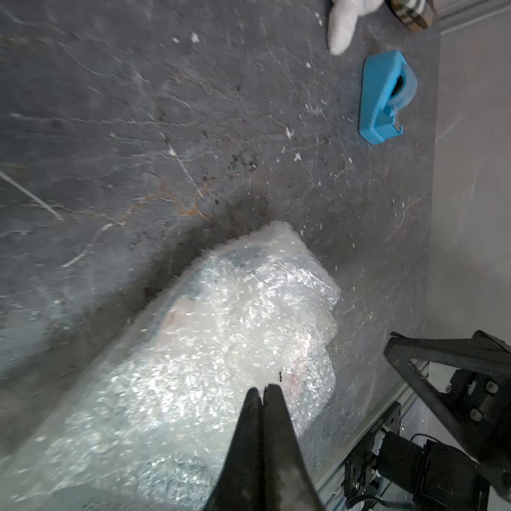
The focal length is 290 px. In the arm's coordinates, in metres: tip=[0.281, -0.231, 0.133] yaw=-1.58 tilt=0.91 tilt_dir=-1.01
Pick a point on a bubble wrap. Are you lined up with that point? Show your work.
Bubble wrap: at (210, 354)
Spot straight below the gripper: (146, 345)
Gap right in the image: about 0.036 m
Gap up in the image: about -0.014 m
Image right, in the arm's axes = (cos(yaw), sin(yaw)) = (cos(-1.58), sin(-1.58)) = (-0.009, -1.000)
Image up, in the arm's axes = (-sin(yaw), cos(yaw)) = (1.000, -0.009)
Move = gap right * image right + gap up * image up = 0.036 * (-0.009, -1.000) + (-0.014) * (1.000, -0.009) = (-0.014, -0.036) m
Target = tip + move = (0.281, -0.231) + (-0.014, -0.036) = (0.267, -0.267) m
Length of the move = sqrt((-0.014)^2 + (-0.036)^2) = 0.039 m
Lined up (within 0.02 m)? 0.039 >= 0.02, so no
